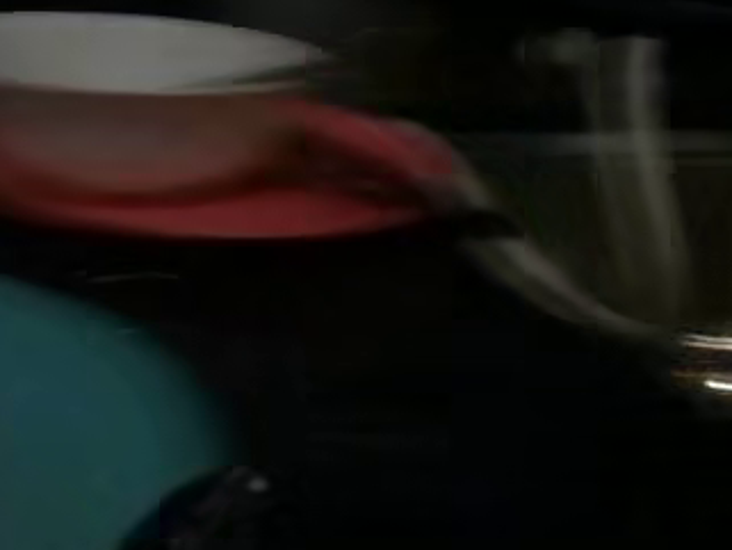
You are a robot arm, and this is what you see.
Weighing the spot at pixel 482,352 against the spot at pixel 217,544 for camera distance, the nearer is the spot at pixel 217,544.
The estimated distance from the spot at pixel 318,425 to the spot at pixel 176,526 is 15 centimetres.
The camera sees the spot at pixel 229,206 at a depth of 37 centimetres.
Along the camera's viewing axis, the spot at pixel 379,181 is 38 centimetres out.
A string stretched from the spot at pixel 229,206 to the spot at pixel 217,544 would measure 28 centimetres.
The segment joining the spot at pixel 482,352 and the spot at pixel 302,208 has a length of 11 centimetres.
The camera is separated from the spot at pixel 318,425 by 24 centimetres.
